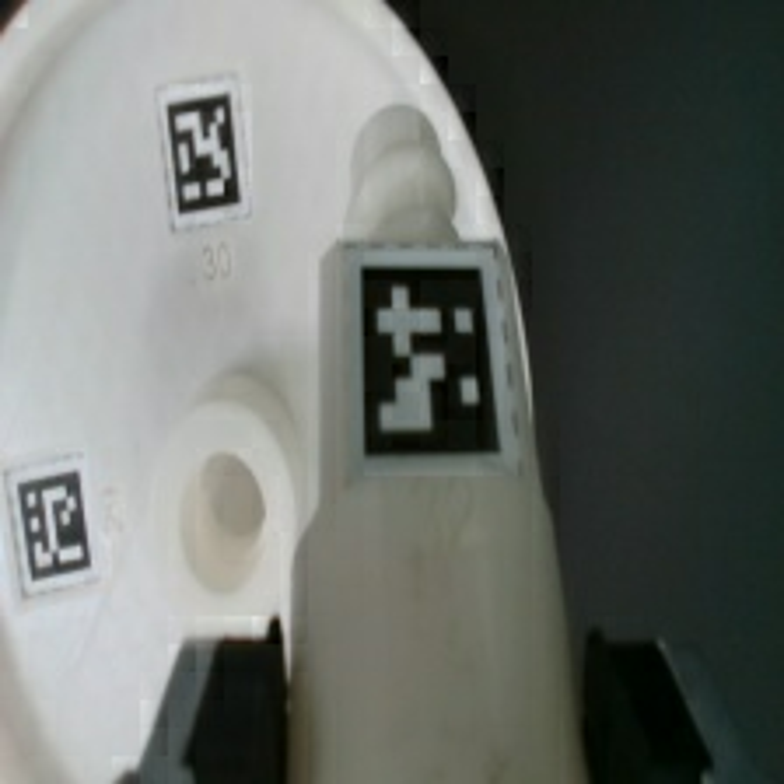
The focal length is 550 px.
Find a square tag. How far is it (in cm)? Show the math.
Pixel: (204, 152)
Edge pixels: (167, 157), (244, 149)
Span in the image = √((244 - 167)² + (157 - 149)²) = 77 px
True span ≈ 2.5 cm
Distance from the camera = focal length · true span / span in the image = 550 · 2.5 / 77 = 17.9 cm
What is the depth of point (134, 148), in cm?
18.0
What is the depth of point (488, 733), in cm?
6.7
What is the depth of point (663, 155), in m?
0.201
